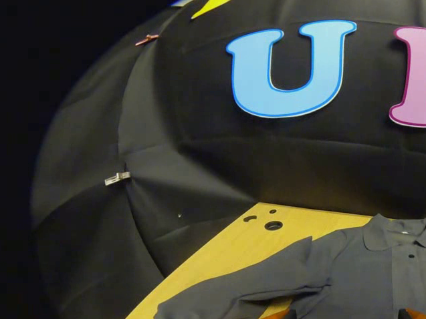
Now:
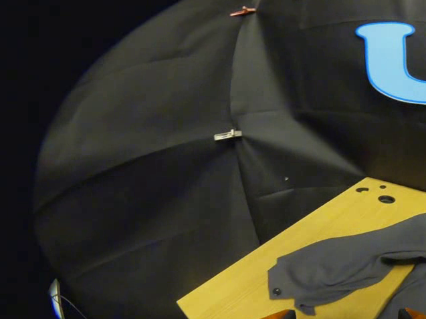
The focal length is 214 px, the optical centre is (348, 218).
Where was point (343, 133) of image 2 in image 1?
[221, 159]
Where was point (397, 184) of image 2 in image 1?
[289, 206]
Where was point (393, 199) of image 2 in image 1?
[281, 224]
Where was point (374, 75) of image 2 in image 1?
[238, 93]
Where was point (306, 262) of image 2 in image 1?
[182, 307]
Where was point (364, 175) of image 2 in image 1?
[255, 201]
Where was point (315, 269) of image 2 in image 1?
[192, 316]
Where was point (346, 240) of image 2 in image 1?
[220, 281]
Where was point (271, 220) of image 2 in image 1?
[174, 260]
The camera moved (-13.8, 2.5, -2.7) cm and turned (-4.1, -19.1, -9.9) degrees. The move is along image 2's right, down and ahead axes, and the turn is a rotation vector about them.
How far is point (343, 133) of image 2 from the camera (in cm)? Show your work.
Same point in image 1: (221, 159)
Lens distortion: too large to triangulate
Estimated depth ~ 68.4 cm
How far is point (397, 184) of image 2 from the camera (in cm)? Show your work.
Same point in image 1: (289, 206)
Lens distortion: too large to triangulate
Estimated depth ~ 75.2 cm
